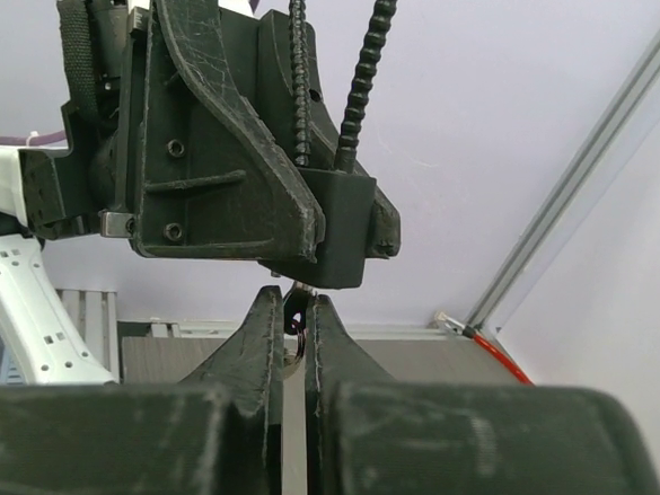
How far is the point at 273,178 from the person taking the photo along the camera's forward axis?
0.127m

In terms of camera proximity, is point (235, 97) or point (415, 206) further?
point (415, 206)

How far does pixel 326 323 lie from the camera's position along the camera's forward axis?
113mm

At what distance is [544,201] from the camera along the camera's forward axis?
919 millimetres

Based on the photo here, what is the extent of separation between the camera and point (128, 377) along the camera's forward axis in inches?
23.61

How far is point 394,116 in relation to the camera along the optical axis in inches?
27.29

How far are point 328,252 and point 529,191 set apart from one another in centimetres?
84.5

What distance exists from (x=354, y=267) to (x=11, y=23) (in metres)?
0.517

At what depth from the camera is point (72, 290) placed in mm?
680

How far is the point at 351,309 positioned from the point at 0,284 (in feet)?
1.953

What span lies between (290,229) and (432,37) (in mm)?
603

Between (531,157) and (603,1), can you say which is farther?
(531,157)

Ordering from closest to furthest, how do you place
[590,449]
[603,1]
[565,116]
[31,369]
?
[590,449], [31,369], [603,1], [565,116]

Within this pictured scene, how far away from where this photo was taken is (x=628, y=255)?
815 millimetres

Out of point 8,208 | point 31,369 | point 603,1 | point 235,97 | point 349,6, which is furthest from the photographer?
point 603,1

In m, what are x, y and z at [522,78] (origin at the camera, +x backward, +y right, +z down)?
(-0.733, 0.285, -0.251)

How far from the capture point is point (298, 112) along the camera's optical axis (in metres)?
0.166

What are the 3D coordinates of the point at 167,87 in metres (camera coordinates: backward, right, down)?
(-0.169, -0.057, -0.056)

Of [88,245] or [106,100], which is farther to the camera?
[88,245]

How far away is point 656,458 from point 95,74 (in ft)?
2.927

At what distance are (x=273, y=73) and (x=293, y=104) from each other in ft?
0.093

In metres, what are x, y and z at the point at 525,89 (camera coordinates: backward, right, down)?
(-0.747, 0.294, -0.239)

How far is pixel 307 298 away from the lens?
0.133 m
